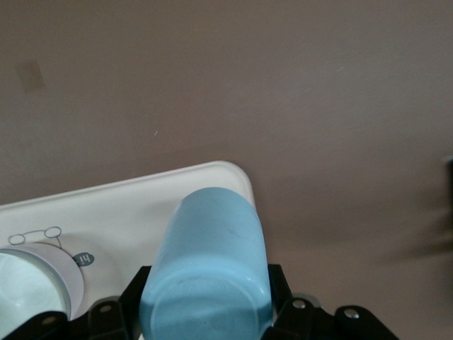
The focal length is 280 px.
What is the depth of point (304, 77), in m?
0.294
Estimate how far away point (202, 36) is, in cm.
28.7
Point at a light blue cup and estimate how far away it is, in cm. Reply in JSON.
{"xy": [207, 290], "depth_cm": 10.6}
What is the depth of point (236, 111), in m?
0.296
